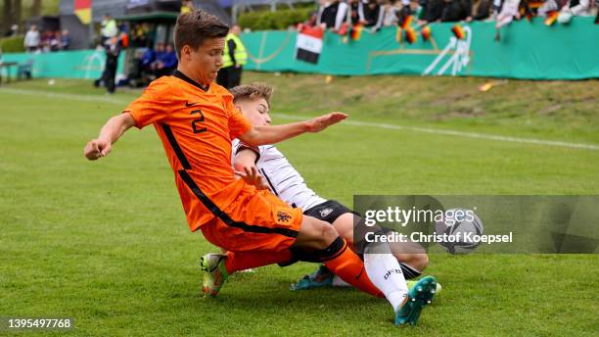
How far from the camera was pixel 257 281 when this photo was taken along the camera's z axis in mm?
6129

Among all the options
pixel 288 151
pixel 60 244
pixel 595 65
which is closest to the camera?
pixel 60 244

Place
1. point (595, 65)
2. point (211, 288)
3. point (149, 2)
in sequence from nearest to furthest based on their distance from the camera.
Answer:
1. point (211, 288)
2. point (595, 65)
3. point (149, 2)

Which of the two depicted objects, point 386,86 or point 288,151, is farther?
point 386,86

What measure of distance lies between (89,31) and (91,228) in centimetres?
4354

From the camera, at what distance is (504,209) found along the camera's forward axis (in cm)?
584

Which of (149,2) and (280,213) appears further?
(149,2)

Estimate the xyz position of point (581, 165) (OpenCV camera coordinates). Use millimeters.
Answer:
(3996, -48, 12156)

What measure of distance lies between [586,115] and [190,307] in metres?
13.6

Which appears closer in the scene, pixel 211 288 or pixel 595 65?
pixel 211 288

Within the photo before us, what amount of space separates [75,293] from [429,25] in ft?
57.7

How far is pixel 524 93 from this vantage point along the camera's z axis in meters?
19.3

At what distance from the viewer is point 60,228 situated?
7812 millimetres

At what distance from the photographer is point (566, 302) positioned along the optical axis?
5293 millimetres

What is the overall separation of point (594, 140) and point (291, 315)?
11.5 meters

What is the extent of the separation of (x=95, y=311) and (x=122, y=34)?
100ft

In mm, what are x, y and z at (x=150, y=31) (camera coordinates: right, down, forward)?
(-5864, -5364, 33750)

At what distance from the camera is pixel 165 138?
5004 mm

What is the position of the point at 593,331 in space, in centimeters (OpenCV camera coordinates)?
(159, 88, 466)

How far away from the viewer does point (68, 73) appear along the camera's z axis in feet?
137

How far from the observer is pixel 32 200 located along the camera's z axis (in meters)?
9.39

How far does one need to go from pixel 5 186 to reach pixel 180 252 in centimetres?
428

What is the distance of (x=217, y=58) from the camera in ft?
16.4
